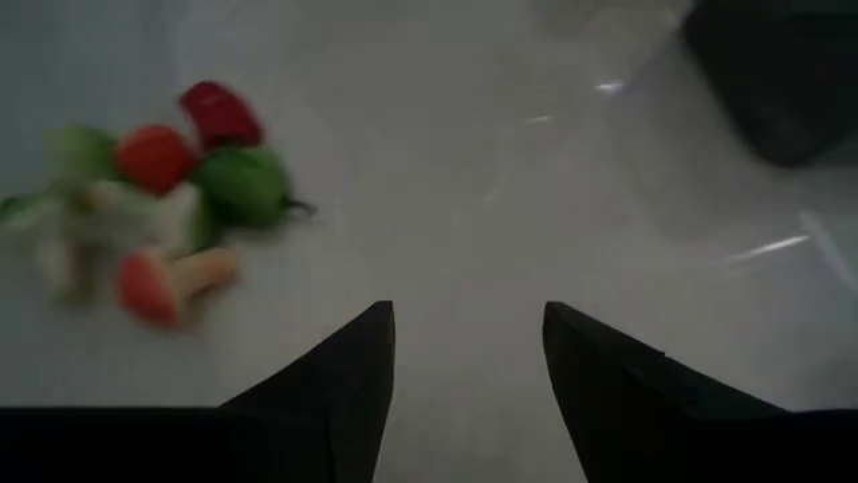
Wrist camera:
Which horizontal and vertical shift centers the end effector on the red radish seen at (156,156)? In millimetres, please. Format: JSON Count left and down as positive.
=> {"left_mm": 113, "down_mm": -30}
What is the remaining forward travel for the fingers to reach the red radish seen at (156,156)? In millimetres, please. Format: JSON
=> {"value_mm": 64}
